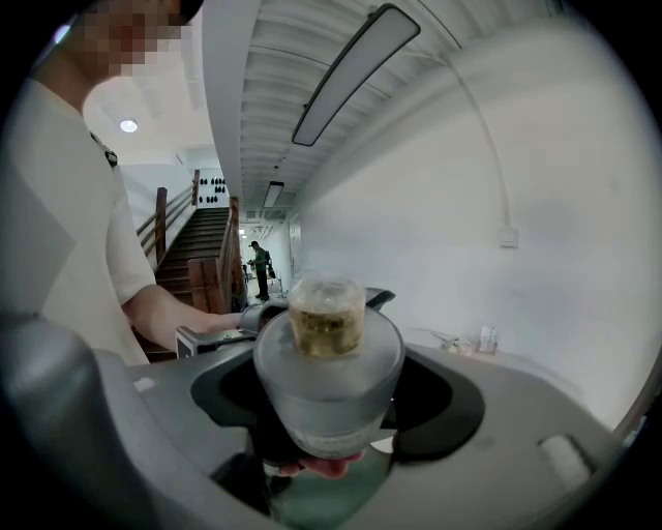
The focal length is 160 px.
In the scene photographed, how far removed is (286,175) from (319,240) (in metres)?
1.22

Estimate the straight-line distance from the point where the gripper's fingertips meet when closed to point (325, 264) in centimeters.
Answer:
212.8

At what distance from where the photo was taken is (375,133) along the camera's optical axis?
1.10 meters

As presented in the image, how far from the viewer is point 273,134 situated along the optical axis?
1311 millimetres

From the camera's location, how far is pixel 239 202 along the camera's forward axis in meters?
2.86

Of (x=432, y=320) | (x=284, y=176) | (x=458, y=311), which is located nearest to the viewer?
(x=458, y=311)

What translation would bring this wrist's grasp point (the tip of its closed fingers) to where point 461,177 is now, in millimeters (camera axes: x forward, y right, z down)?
(530, 715, -526)

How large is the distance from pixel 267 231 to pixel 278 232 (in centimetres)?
36.7

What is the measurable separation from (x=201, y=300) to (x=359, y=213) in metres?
1.42

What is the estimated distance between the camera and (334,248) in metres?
1.96

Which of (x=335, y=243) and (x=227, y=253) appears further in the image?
(x=335, y=243)

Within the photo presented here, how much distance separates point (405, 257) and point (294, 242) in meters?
2.96

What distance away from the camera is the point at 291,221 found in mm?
3697

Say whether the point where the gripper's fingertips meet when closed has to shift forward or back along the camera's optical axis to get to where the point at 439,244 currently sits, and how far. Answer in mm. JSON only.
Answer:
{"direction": "forward", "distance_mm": 720}

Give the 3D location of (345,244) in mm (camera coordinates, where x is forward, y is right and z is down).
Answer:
(1723, 165, -221)

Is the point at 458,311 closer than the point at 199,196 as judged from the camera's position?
Yes

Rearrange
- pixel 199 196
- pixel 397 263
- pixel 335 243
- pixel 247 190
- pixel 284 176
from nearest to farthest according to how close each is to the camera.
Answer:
pixel 397 263 → pixel 335 243 → pixel 284 176 → pixel 247 190 → pixel 199 196

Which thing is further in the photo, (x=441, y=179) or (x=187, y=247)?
(x=187, y=247)

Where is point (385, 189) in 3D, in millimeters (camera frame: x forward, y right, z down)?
(1140, 430, -594)

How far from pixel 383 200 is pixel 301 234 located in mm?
2162

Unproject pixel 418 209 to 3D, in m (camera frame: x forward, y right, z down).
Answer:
(0.917, 0.571, -0.360)

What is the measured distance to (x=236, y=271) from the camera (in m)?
2.54

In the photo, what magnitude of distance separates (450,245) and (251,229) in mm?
5074

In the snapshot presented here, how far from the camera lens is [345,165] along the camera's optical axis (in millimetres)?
1546

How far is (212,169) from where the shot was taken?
3.96m

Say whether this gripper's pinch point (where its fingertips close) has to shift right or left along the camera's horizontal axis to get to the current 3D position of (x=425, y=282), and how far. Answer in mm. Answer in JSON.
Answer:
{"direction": "right", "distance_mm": 624}

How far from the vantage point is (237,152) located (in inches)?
49.81
